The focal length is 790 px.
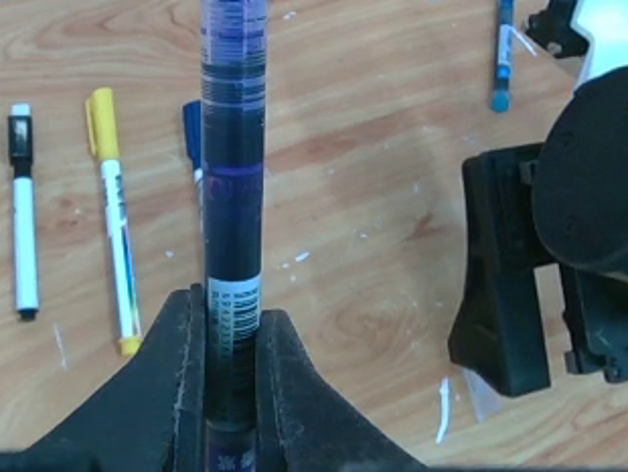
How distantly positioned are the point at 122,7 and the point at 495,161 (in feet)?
0.782

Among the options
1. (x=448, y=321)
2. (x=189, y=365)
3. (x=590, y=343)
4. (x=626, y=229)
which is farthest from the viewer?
(x=448, y=321)

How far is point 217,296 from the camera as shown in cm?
12.6

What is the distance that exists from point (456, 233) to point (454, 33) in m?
0.136

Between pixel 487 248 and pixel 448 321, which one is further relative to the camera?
pixel 448 321

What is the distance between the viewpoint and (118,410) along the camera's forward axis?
0.090 meters

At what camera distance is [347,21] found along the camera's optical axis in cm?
48.4

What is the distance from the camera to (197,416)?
3.52 inches

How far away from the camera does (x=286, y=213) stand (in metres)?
0.426

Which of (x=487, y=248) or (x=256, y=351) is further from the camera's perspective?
(x=487, y=248)

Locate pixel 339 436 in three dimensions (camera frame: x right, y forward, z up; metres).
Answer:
(0.003, 0.085, -0.021)

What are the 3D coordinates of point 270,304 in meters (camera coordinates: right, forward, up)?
(-0.023, 0.406, -0.035)

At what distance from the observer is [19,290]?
0.361 metres

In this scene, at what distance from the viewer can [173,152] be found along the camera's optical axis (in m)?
0.419

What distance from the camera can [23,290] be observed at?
36.1 centimetres

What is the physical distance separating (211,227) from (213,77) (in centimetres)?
2.3

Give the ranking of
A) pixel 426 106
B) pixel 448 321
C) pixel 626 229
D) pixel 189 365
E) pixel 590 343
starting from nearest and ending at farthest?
pixel 189 365, pixel 626 229, pixel 590 343, pixel 448 321, pixel 426 106

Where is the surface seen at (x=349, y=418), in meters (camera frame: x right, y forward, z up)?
(0.004, 0.091, -0.021)

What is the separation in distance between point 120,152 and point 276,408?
0.337 meters

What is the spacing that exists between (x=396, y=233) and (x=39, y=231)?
0.625 ft

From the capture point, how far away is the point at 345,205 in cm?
44.0

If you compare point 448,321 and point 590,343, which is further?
point 448,321

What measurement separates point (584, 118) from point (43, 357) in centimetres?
26.0
